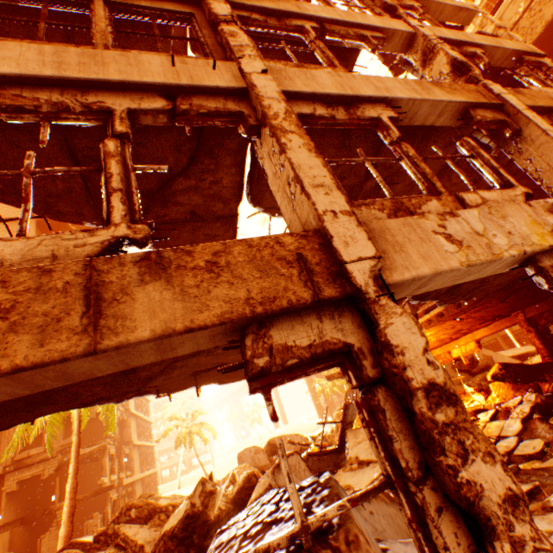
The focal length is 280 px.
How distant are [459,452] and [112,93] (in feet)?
14.6

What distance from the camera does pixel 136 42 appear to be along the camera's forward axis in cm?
523

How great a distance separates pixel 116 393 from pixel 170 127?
145 inches

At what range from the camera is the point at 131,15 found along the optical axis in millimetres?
4422

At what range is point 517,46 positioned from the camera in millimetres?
8117

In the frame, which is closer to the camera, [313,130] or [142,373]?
[142,373]

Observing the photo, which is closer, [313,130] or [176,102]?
[176,102]

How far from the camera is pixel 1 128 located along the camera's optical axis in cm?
328

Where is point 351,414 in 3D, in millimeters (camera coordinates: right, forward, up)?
(2075, 7676, -3826)

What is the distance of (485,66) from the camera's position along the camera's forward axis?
704cm

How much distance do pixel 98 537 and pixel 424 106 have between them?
11.4 meters

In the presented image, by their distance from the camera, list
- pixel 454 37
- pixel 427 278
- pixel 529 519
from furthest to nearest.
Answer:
pixel 454 37, pixel 427 278, pixel 529 519

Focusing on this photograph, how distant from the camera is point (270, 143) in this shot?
3141 mm

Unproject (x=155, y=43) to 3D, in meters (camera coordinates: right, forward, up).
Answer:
(-2.34, 5.33, 4.49)

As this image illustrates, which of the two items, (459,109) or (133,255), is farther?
(459,109)

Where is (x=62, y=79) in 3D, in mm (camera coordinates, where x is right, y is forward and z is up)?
(-2202, 2848, 2025)

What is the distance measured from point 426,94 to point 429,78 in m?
2.54

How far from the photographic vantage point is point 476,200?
11.3ft

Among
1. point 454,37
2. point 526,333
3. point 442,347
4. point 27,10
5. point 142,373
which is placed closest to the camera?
point 142,373

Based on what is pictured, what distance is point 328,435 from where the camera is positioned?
1410 cm

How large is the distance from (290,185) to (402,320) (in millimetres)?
1690

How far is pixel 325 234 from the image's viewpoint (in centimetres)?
240

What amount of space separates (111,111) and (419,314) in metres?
9.64
